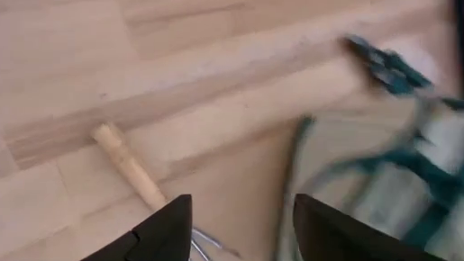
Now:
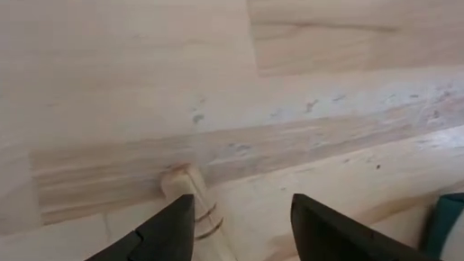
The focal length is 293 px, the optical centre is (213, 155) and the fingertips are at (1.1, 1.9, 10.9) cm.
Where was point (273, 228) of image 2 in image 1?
[171, 156]
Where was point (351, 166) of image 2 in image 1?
[225, 108]
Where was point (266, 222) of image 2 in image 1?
[165, 152]
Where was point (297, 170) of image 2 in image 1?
[183, 116]
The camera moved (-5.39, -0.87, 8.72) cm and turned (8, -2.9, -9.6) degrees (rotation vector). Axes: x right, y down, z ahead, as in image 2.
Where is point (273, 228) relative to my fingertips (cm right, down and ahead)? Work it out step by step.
Same point in image 1: (171, 156)
Lens distortion: small
Corrected for the turn = (171, 156) rotated by (-8, 2.9, 9.6) degrees = (183, 191)
Disparity in x = 183 − 273 = -90 px
Pixels from centre = 183 − 213 = -30 px
Depth = (focal length × move right − pixels from centre × move ahead) ÷ disparity = (293 × (-5.39) − (-30) × 8.72) ÷ (-90) = (-1579.27 − (-261.6)) ÷ (-90) = -1317.67 ÷ (-90) = 14.6 cm
Right of the camera = (x − centre x) × depth ÷ focal length = (273 − 213) × 14.6 ÷ 293 = 3.0 cm
Down from the camera = (y − centre y) × depth ÷ focal length = (228 − 155) × 14.6 ÷ 293 = 3.6 cm
Offset = (right, down, depth) − fingertips = (3.0, 3.6, 14.6) − (1.1, 1.9, 10.9) = (1.9, 1.7, 3.7) cm
Between the fingers? no
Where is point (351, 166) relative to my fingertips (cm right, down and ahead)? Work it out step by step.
Same point in image 1: (225, 108)
Lens distortion: small
Corrected for the turn = (225, 108) rotated by (-8, 2.9, 9.6) degrees = (244, 153)
Disparity in x = 244 − 351 = -107 px
Pixels from centre = 244 − 213 = 31 px
Depth = (focal length × move right − pixels from centre × move ahead) ÷ disparity = (293 × (-5.39) − 31 × 8.72) ÷ (-107) = (-1579.27 − 270.32) ÷ (-107) = -1849.59 ÷ (-107) = 17.3 cm
Right of the camera = (x − centre x) × depth ÷ focal length = (351 − 213) × 17.3 ÷ 293 = 8.1 cm
Down from the camera = (y − centre y) × depth ÷ focal length = (166 − 155) × 17.3 ÷ 293 = 0.6 cm
Offset = (right, down, depth) − fingertips = (8.1, 0.6, 17.3) − (1.1, 1.9, 10.9) = (7.0, -1.3, 6.4) cm
Between the fingers? no
